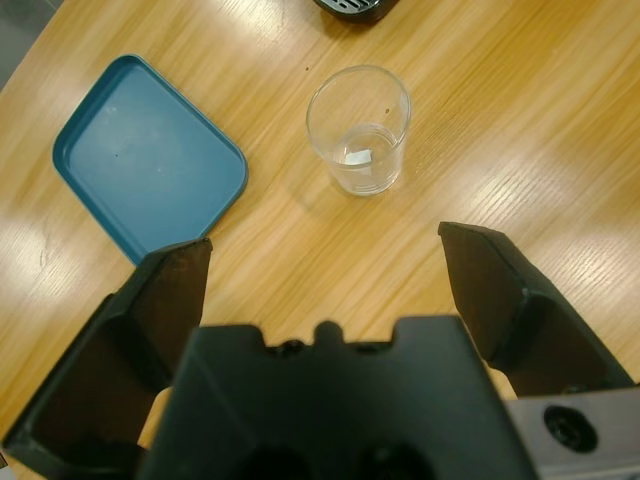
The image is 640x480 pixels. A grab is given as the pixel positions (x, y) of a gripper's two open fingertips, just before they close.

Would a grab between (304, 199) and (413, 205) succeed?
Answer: No

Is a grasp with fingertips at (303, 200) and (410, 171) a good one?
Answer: No

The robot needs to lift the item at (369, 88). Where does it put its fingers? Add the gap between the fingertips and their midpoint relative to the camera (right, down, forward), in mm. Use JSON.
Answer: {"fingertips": [[306, 151], [419, 116]], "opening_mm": 90, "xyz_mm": [27, -97, 232]}

